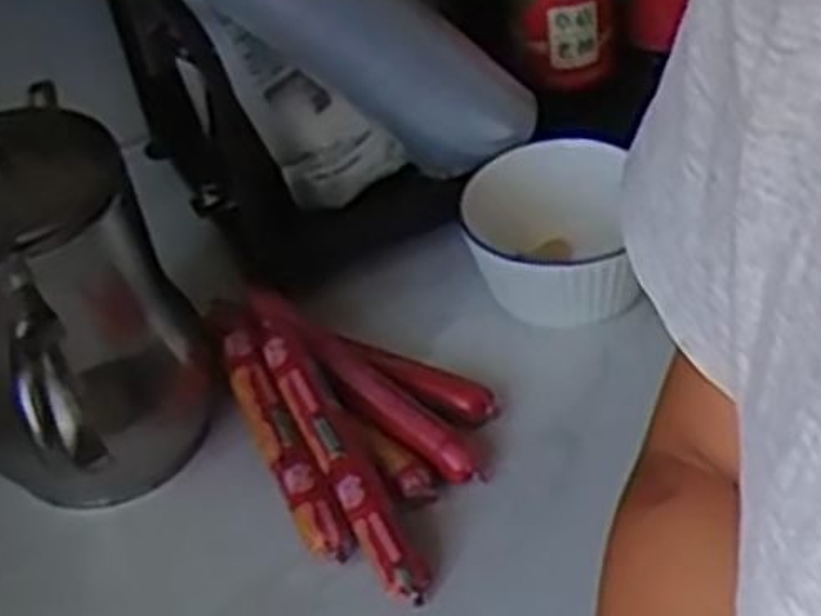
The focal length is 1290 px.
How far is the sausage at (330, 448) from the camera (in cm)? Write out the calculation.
Endpoints: (255, 293), (418, 603)
True size ≈ 16.8 cm
Apparent size = √((418 − 255)² + (603 − 293)²) = 350 px
Depth = focal length × true size ÷ apparent size = 1290 × 16.8 ÷ 350 = 61.9 cm
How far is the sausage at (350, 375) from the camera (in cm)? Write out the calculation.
Endpoints: (249, 294), (478, 476)
True size ≈ 14.7 cm
Apparent size = √((478 − 249)² + (476 − 294)²) = 293 px
Depth = focal length × true size ÷ apparent size = 1290 × 14.7 ÷ 293 = 64.7 cm
